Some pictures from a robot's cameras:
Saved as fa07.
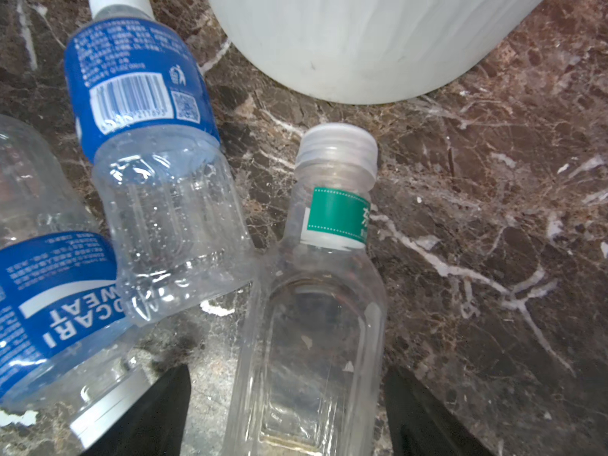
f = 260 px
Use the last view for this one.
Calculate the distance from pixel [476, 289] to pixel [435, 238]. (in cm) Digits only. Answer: 3.6
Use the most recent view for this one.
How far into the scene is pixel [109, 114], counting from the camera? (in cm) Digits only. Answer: 9.6
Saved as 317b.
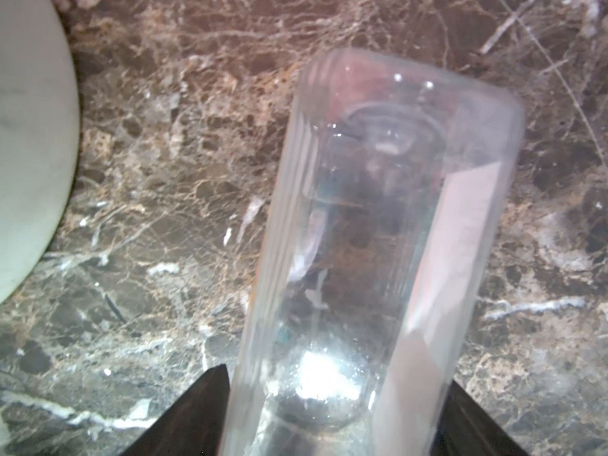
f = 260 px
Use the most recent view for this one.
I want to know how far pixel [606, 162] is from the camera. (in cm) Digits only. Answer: 11.0
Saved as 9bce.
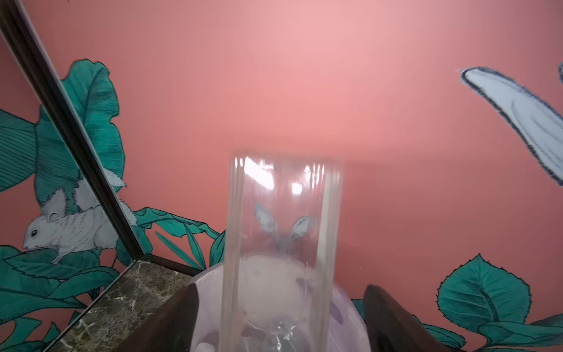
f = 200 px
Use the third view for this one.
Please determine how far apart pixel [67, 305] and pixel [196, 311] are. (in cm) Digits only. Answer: 74.3
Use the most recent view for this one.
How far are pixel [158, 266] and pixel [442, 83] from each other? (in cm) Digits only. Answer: 81.9
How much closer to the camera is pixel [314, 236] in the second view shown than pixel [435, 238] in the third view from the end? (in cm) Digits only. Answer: 3.6
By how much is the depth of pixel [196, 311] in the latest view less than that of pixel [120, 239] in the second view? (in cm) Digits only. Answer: 4.0
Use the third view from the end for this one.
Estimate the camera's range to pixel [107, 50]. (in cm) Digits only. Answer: 9.8
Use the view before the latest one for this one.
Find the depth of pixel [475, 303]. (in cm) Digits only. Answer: 11.6
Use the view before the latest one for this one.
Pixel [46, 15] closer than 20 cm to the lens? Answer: Yes.
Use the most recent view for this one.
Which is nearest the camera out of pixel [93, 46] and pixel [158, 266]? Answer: pixel [93, 46]
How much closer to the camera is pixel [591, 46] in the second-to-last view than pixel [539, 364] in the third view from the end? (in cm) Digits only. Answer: 4.2
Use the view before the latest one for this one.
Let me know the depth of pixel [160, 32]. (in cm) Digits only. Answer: 13.2
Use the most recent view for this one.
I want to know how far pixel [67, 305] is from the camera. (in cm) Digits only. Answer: 53.6
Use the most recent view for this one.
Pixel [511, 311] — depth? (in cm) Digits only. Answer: 39.5
